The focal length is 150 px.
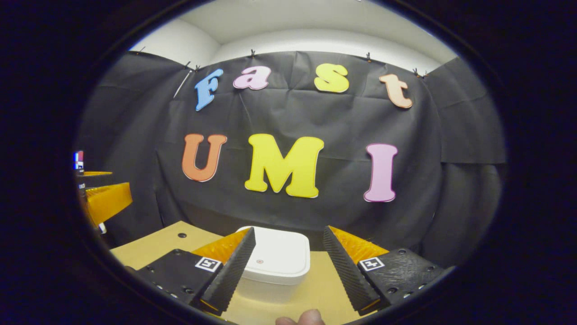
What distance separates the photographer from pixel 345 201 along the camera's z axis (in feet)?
1.904

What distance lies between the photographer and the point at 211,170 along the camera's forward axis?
2.228 feet

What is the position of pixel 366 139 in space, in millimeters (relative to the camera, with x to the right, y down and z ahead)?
(350, -187, 561)

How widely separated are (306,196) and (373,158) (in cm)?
34.2

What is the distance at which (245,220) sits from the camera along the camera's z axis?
653mm

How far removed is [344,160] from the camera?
581mm

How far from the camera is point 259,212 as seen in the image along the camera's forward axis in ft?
2.111

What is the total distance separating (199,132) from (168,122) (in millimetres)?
346

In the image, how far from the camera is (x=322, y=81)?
1.950 ft

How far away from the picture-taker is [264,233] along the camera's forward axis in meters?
0.353

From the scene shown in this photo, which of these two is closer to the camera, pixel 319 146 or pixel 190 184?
pixel 319 146

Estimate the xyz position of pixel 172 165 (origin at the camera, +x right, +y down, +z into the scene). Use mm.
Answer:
(-714, -83, 724)

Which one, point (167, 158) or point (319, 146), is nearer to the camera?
point (319, 146)

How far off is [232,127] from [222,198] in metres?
0.395

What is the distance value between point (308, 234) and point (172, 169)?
35.13 inches

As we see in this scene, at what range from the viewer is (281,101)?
2.055ft
